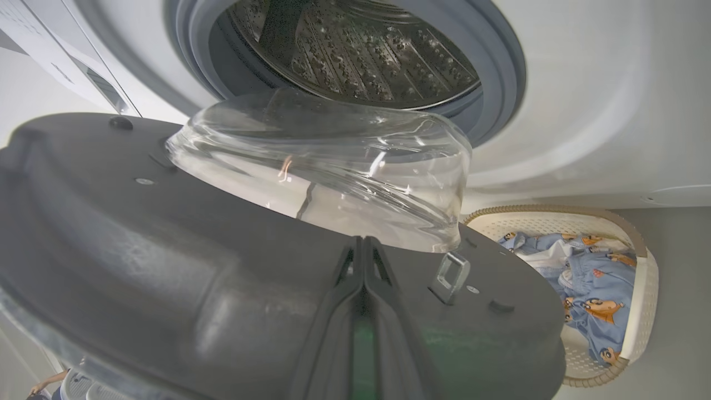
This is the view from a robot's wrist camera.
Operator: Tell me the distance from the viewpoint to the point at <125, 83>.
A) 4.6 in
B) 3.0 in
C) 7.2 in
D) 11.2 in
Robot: D) 11.2 in
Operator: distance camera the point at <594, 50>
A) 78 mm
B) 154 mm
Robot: B) 154 mm
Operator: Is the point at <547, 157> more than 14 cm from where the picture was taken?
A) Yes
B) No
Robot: A) Yes
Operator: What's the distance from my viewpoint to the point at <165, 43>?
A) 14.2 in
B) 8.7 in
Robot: B) 8.7 in
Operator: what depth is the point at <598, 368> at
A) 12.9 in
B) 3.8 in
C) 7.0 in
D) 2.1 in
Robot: A) 12.9 in
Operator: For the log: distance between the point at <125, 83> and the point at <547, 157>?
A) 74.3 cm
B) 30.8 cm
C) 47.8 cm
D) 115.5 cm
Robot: C) 47.8 cm
